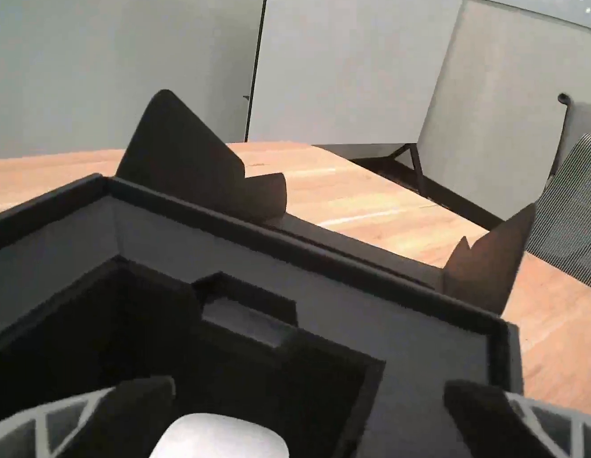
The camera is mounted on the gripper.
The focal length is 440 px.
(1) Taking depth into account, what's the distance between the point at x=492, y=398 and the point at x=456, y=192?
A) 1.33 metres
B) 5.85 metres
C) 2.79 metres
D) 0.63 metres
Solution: C) 2.79 metres
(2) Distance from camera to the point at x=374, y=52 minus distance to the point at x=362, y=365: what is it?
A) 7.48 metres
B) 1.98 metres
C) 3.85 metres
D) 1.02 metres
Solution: B) 1.98 metres
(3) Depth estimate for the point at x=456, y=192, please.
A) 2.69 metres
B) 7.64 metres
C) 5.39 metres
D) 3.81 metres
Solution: A) 2.69 metres
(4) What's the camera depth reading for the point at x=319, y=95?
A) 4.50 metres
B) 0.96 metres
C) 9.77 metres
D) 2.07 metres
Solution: D) 2.07 metres
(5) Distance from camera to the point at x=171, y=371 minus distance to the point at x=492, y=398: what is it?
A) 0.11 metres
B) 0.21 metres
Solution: A) 0.11 metres
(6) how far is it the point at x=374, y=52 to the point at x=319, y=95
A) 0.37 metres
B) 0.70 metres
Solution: A) 0.37 metres
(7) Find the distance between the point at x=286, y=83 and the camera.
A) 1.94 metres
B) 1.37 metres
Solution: A) 1.94 metres
